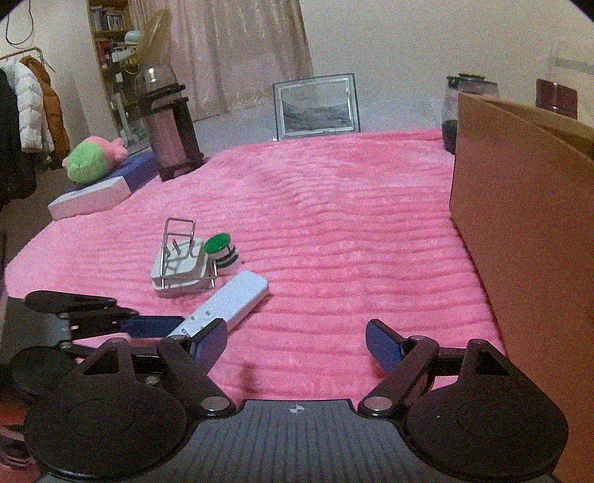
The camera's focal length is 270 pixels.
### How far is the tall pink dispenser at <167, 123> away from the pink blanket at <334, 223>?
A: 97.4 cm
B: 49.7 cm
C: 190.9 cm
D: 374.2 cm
B

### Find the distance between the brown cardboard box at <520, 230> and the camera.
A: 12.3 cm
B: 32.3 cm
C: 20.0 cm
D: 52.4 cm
A

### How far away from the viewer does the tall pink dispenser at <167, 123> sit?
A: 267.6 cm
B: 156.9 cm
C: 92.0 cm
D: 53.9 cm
D

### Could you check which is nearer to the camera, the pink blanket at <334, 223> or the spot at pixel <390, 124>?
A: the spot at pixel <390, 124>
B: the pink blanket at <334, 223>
B

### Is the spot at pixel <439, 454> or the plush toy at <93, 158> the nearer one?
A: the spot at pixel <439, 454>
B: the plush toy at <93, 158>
A

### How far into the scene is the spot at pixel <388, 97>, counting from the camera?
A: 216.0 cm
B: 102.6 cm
B

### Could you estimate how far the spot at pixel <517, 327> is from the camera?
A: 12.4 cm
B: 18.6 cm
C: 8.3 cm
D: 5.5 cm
A

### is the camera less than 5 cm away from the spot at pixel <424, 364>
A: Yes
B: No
B

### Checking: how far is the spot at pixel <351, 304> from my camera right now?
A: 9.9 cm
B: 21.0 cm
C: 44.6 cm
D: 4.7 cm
B

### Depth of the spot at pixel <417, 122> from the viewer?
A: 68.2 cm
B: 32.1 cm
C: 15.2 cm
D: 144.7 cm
A

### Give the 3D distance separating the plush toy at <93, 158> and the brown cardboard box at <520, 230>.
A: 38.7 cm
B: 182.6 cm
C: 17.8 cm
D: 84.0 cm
D

